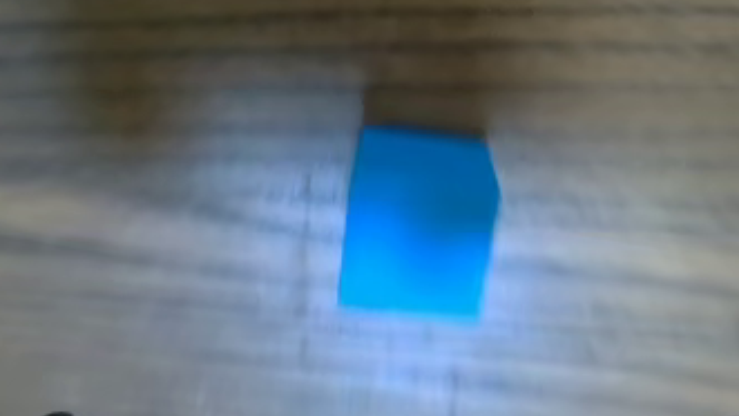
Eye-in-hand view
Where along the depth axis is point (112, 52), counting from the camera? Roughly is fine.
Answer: ~6 in
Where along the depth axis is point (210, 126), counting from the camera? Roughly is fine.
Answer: ~6 in
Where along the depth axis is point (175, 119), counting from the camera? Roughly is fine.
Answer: ~6 in
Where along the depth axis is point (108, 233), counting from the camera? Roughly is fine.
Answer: ~6 in
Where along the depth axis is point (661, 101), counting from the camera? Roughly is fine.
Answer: ~6 in
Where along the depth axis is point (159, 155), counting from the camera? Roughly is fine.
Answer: ~6 in
